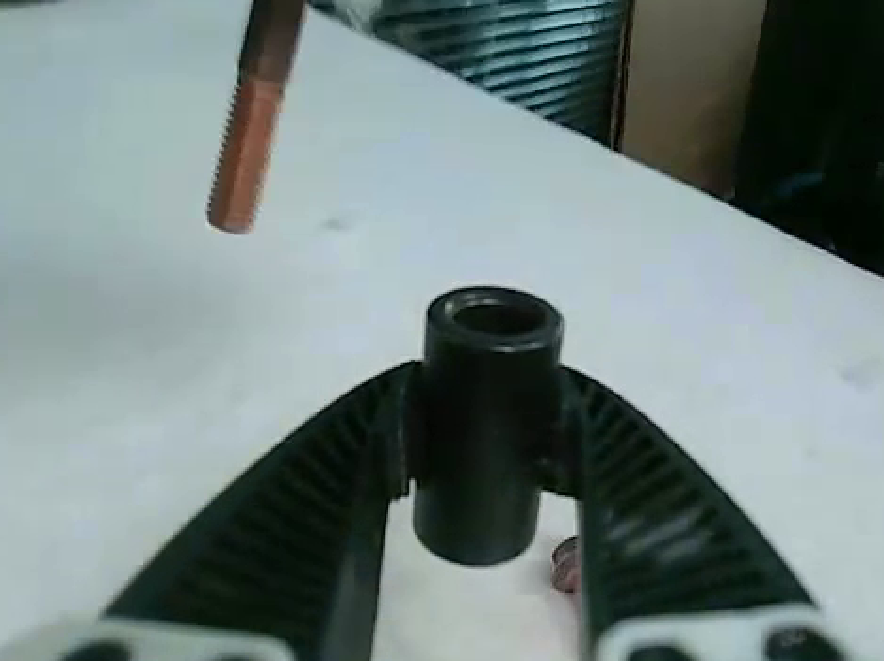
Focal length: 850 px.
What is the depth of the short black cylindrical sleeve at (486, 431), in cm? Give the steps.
Actual size ≈ 4.2 cm
Edges: (473, 566), (501, 288)
Size in pixels = sqrt((501 - 473)^2 + (566 - 288)^2) = 279 px
Distance from the camera = focal length * actual size / size in pixels = 850 * 4.2 / 279 = 12.8 cm
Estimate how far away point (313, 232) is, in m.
0.402
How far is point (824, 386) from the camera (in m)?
0.361
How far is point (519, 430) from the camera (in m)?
0.123
